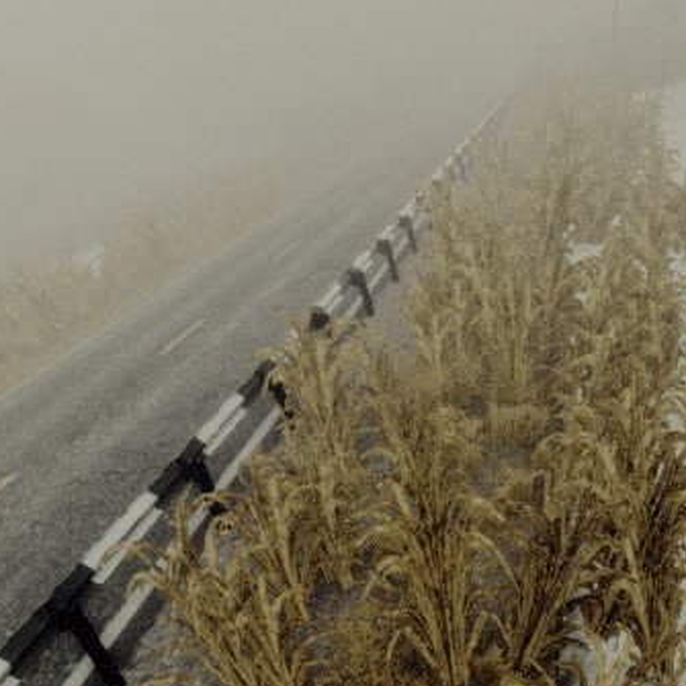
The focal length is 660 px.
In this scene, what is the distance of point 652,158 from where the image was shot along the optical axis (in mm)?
13800

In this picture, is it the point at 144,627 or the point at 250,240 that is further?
the point at 250,240

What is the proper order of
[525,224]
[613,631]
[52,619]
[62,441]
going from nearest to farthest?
1. [613,631]
2. [52,619]
3. [62,441]
4. [525,224]

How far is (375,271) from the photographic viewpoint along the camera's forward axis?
14435 mm

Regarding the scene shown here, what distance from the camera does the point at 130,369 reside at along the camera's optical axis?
12.4 meters

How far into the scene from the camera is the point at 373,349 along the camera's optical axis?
10633mm

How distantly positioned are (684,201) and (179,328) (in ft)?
32.1

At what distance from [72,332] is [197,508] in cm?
1222

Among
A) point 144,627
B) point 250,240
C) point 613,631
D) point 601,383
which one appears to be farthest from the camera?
point 250,240

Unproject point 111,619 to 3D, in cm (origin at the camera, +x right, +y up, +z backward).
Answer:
(-210, -253, -571)

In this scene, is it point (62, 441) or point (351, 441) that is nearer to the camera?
point (351, 441)

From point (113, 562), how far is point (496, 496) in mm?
3528

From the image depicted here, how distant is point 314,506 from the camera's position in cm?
513

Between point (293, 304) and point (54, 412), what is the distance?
16.4ft

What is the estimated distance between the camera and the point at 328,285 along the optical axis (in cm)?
1421

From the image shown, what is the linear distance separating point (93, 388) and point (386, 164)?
2165 cm

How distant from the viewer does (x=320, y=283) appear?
14519 millimetres

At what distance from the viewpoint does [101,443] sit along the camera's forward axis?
30.8 feet

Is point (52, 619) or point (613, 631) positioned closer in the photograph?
point (613, 631)
